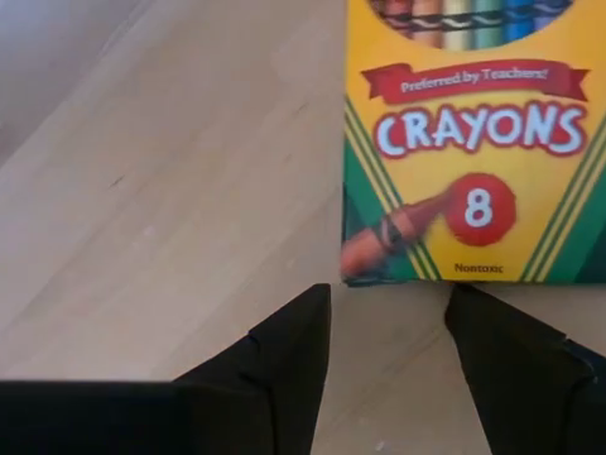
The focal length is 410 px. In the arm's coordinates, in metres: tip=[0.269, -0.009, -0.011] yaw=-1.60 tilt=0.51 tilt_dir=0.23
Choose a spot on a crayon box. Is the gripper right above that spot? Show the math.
Crayon box: at (490, 176)
Going straight down, the gripper lands at: (393, 302)
Gap right in the picture ≈ 0.024 m
Gap up in the picture ≈ 0.031 m
Picture right, in the arm's axes = (cos(yaw), sin(yaw)) = (cos(-1.60), sin(-1.60)) = (-0.029, -1.000)
Picture up, in the arm's axes = (-sin(yaw), cos(yaw)) = (1.000, -0.029)
Move = gap right × picture right + gap up × picture up = 0.024 × (-0.029, -1.000) + 0.031 × (1.000, -0.029) = (0.030, -0.025) m
Target = tip + move = (0.269, -0.009) + (0.030, -0.025) = (0.299, -0.034) m
Length of the move = √(0.030² + (-0.025)²) = 0.039 m
Lined up (within 0.02 m)? 0.039 ≥ 0.02, so no
